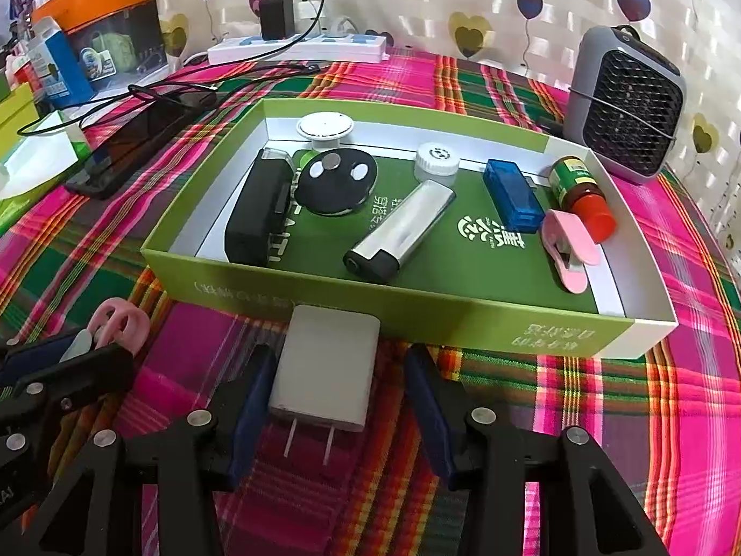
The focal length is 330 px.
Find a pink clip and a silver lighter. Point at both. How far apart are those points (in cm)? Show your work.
Pink clip: at (568, 243), depth ≈ 13.5 cm
Silver lighter: at (380, 255), depth ≈ 14.4 cm
Offset in the image plane ≈ 9.6 cm
Depth offset = 14.4 − 13.5 = 0.9 cm
Distance = √(offset in the image plane² + depth offset²) = √(9.6² + 0.9²) = 9.6 cm
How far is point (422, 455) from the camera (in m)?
0.103
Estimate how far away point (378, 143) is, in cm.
21.6
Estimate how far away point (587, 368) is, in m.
0.117
